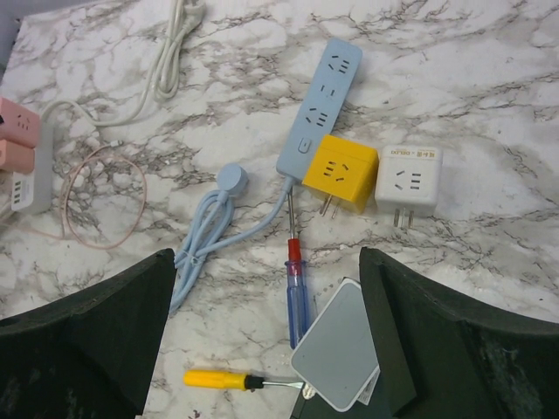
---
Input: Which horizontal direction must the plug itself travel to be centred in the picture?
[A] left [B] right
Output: A
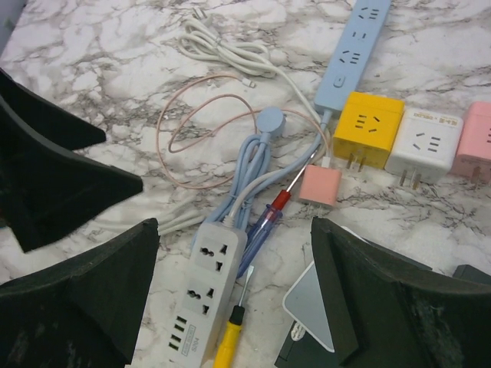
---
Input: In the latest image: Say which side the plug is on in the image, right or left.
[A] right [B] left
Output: A
